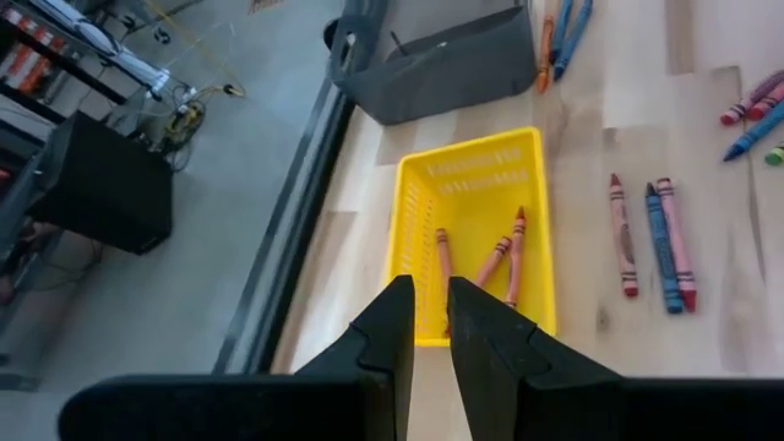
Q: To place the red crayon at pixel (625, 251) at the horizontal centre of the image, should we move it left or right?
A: Left
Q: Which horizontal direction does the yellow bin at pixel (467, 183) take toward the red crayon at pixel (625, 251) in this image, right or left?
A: Right
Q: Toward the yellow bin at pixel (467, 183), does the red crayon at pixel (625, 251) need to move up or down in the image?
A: Up
